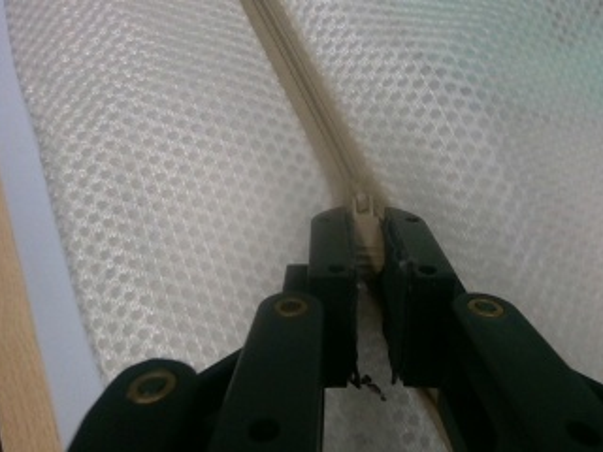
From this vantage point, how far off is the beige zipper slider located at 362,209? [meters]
I'd say 0.099m.

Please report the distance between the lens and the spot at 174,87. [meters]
0.135m from the camera.

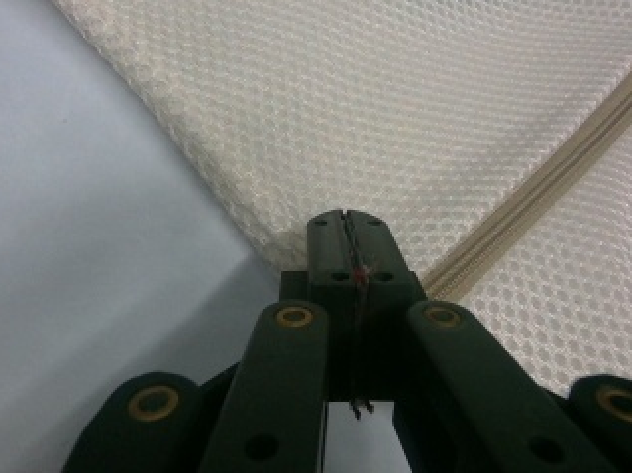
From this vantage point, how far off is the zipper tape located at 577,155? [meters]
I'd say 0.133m.

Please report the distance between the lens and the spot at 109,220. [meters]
0.106m from the camera.

